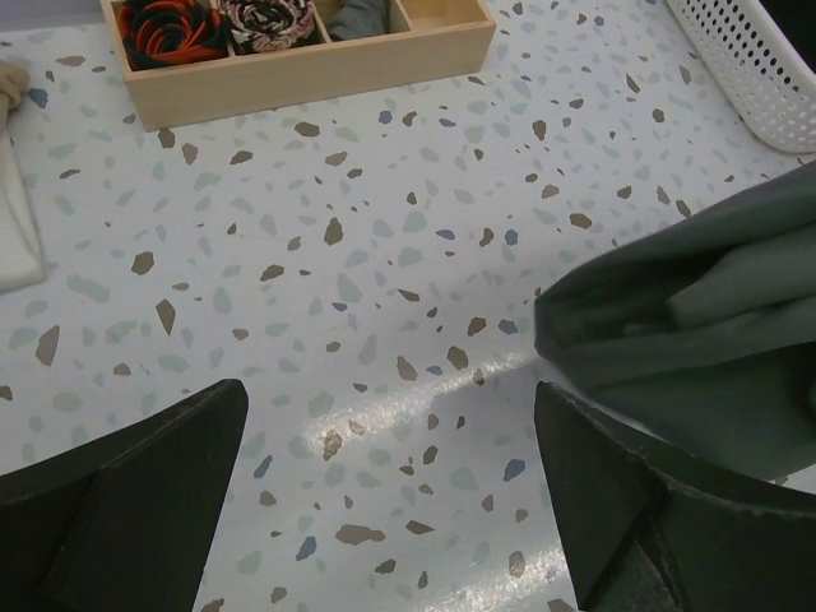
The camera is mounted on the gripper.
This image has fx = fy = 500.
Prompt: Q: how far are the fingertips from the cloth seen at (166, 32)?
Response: 38.6 cm.

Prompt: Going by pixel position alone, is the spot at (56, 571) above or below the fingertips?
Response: Below.

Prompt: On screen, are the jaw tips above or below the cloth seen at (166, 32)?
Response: Below.

